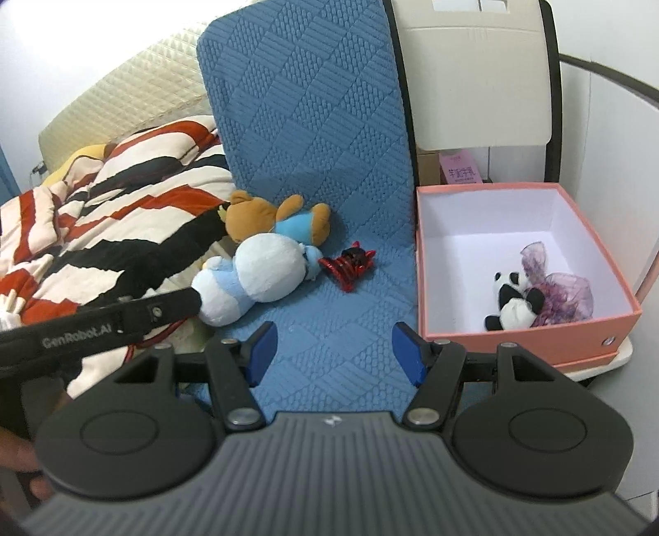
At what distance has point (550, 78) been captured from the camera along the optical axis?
1.211ft

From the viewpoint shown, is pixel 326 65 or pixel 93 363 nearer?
pixel 93 363

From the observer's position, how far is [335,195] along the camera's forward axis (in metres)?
0.560

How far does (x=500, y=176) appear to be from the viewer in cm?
107.2

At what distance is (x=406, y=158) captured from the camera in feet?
1.561

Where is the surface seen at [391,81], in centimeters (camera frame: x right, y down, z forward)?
(8.9, -27.1, 40.3)

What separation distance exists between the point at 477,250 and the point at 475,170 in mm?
671

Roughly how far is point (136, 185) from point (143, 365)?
0.965 meters

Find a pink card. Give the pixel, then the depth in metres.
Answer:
[459,169], 1.067 metres

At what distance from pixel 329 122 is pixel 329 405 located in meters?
0.436

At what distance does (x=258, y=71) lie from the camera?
44.0cm

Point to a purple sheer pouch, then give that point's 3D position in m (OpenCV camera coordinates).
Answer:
[555,288], at (0.336, 0.045, 0.370)

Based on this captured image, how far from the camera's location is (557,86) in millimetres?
370

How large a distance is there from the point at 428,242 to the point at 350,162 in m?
0.215

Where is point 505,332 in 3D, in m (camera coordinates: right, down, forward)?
(0.186, 0.079, 0.284)

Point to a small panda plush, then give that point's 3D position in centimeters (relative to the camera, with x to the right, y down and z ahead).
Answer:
(511,303), at (24.9, 6.2, 37.2)

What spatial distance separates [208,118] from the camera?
93.7 centimetres

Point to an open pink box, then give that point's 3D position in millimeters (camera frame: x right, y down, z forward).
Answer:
[523, 334], at (209, 83, 280)

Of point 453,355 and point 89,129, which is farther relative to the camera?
point 89,129

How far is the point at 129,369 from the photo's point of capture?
0.070m

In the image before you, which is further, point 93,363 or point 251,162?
point 251,162
